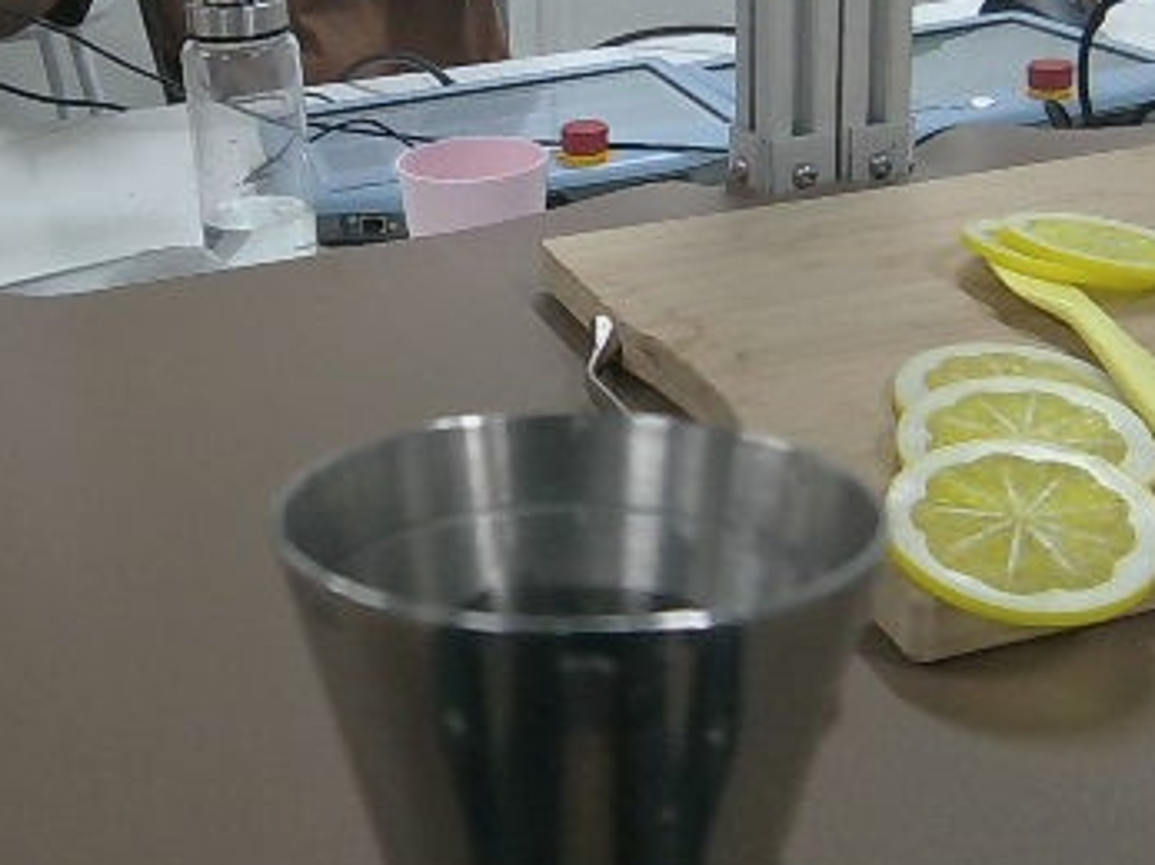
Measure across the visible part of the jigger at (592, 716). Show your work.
Real size ≈ 5.4 cm
Endpoints: (337, 716), (830, 716)
Size in the image = 830 − 337 = 493 px
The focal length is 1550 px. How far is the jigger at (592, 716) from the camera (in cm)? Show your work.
Depth = focal length × real size / size in the image = 1550 × 5.4 / 493 = 17.0 cm
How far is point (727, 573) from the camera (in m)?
0.194
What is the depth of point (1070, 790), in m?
0.286
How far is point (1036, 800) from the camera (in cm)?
28.4
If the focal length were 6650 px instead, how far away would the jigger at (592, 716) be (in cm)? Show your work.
Depth = focal length × real size / size in the image = 6650 × 5.4 / 493 = 72.8 cm
